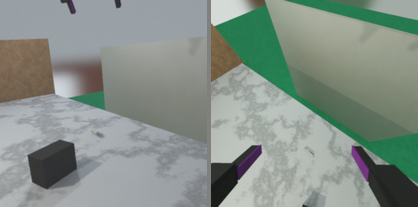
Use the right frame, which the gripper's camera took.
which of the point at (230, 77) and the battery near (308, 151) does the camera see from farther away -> The point at (230, 77)
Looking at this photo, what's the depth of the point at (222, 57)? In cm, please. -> 54.7 cm
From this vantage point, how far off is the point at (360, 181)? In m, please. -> 0.326 m
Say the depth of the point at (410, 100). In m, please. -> 0.482 m
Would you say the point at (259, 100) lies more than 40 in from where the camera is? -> No
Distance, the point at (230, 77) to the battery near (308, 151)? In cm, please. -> 65.7 cm
